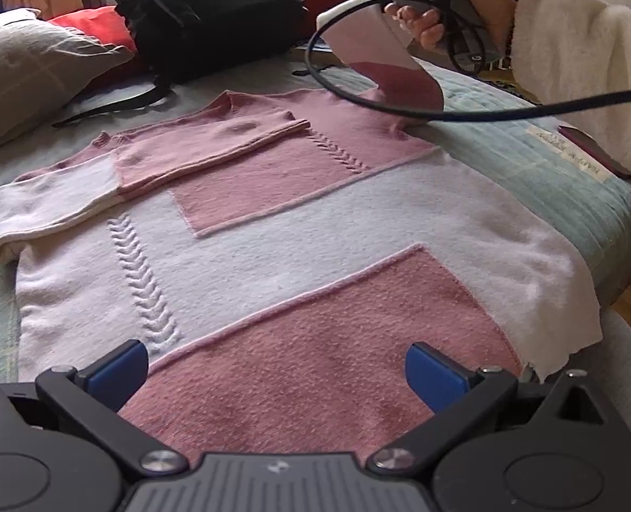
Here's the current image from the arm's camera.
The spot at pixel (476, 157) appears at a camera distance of 0.445 m.
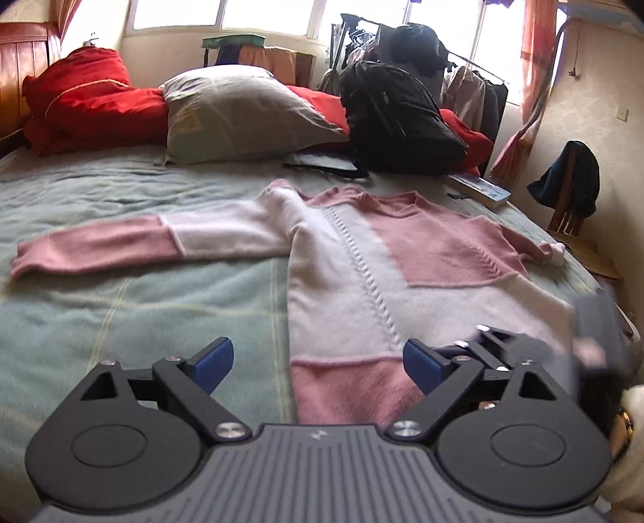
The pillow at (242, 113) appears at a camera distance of 0.632 m.
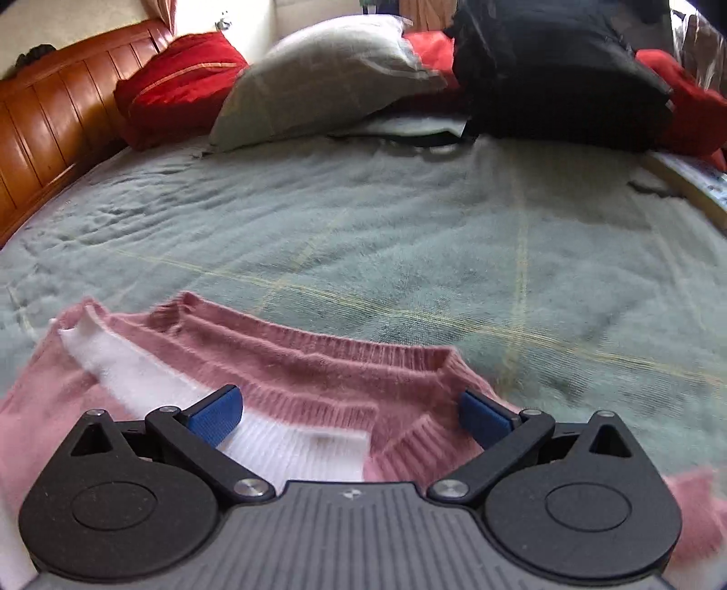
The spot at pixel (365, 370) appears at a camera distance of 0.167 m.
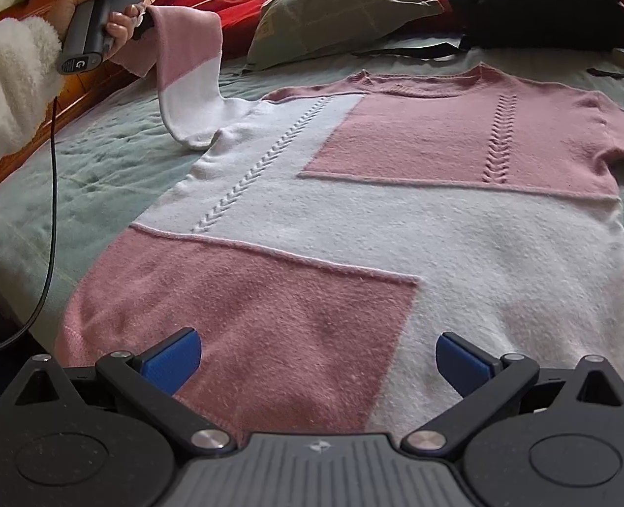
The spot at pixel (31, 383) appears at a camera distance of 0.067 m.
